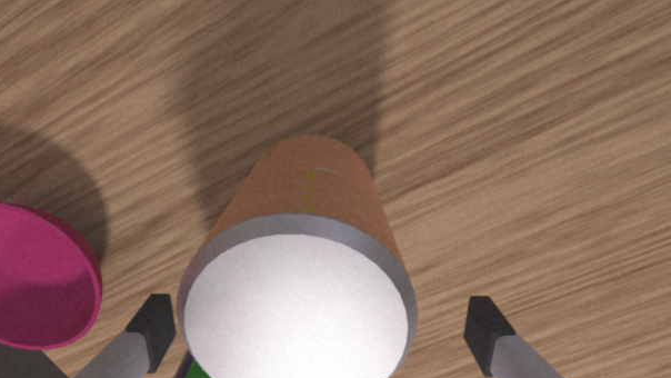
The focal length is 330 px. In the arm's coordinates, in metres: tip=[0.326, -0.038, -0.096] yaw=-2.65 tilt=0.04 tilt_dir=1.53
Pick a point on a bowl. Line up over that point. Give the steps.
Bowl: at (26, 277)
Spot straight below the gripper: (319, 307)
Offset right in the picture ≈ -0.201 m
Offset up in the picture ≈ -0.067 m (as if seen from straight overhead; perspective puts the point's pixel above the landing spot)
Picture right, in the arm's axes = (cos(yaw), sin(yaw)) = (cos(-2.65), sin(-2.65)) = (-0.882, -0.472)
Picture up, in the arm's axes = (-sin(yaw), cos(yaw)) = (0.472, -0.882)
Move = offset right × picture right + offset up × picture up = -0.201 × (-0.882, -0.472) + (-0.067) × (0.472, -0.882) = (0.146, 0.154) m
Goal = tip + move = (0.326, -0.038) + (0.146, 0.154) = (0.472, 0.116) m
Distance to move = √(0.146² + 0.154²) = 0.212 m
Lined up before moving (within 0.02 m)? 0.212 ≥ 0.02, so no
